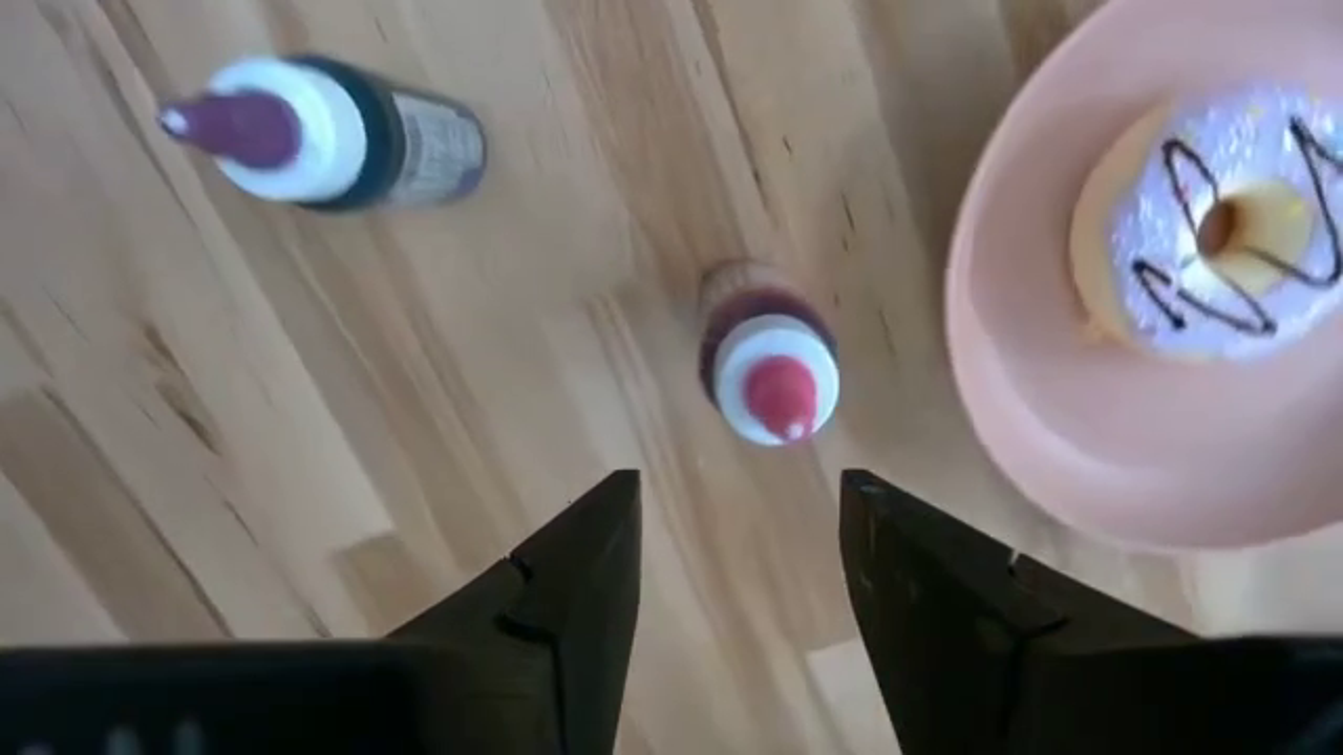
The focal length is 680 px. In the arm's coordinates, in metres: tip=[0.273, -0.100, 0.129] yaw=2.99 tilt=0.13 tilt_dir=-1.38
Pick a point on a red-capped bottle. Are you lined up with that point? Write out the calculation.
Red-capped bottle: at (771, 378)
Where the gripper would land: (739, 422)
Error right in the picture ≈ 0.007 m
Error up in the picture ≈ 0.010 m
Picture right, in the arm's axes = (cos(yaw), sin(yaw)) = (cos(2.99), sin(2.99)) = (-0.989, 0.151)
Picture up, in the arm's axes = (-sin(yaw), cos(yaw)) = (-0.151, -0.989)
Move = error right · picture right + error up · picture up = 0.007 · (-0.989, 0.151) + 0.010 · (-0.151, -0.989) = (-0.008, -0.009) m
Target = tip + move = (0.273, -0.100) + (-0.008, -0.009) = (0.265, -0.109) m
Distance to move = √((-0.008)² + (-0.009)²) = 0.012 m
Lined up (within 0.02 m)? 0.012 < 0.02, so yes
